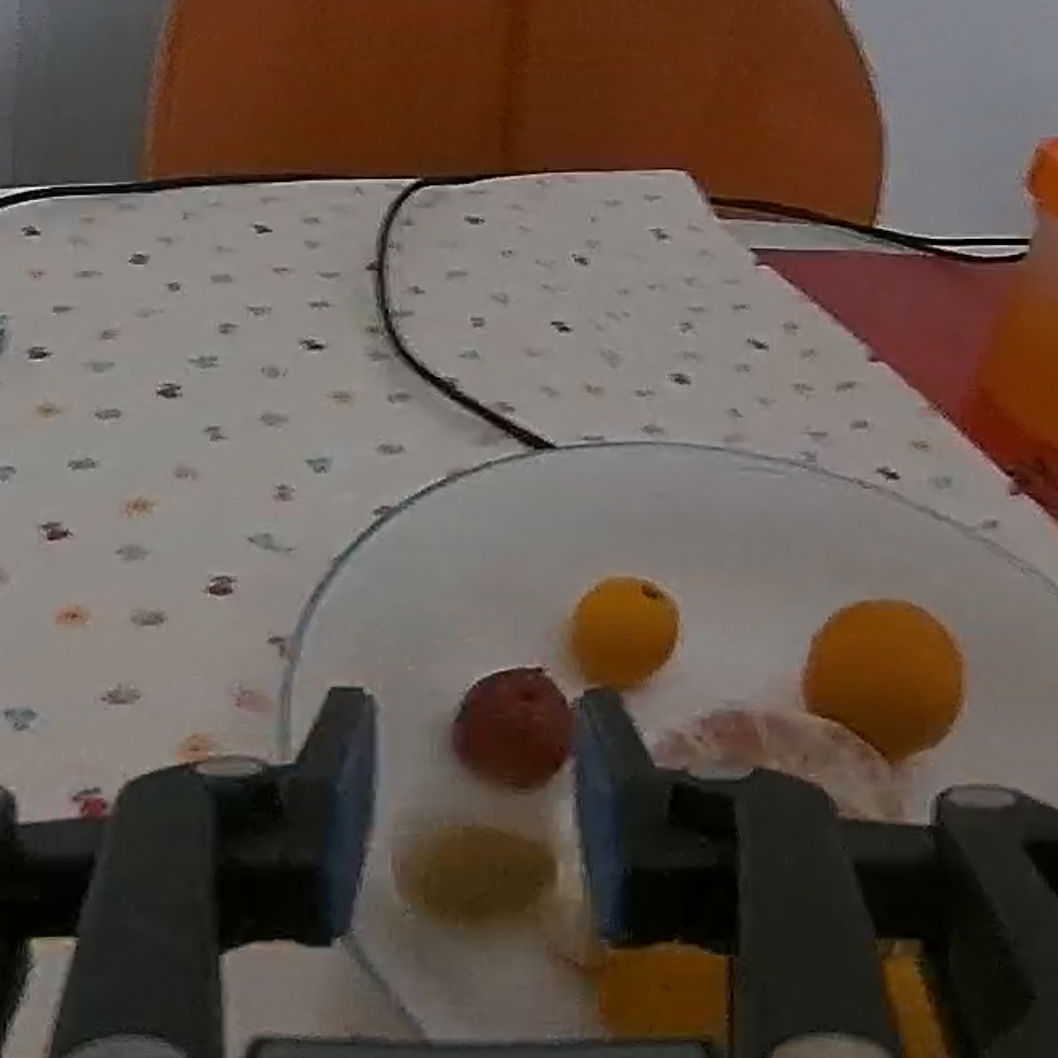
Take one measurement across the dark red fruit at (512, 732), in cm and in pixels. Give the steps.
Actual size ≈ 2.5 cm
Opposite edges: (512, 670), (512, 789)
Apparent size = 789 - 670 = 119 px
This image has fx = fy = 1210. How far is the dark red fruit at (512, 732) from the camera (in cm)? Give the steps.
Depth = focal length * actual size / apparent size = 1210 * 2.5 / 119 = 25.4 cm
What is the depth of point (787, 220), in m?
0.621
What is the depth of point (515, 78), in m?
0.734
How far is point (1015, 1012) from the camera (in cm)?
6.6
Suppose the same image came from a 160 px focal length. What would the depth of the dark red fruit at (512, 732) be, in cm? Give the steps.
Depth = focal length * actual size / apparent size = 160 * 2.5 / 119 = 3.4 cm
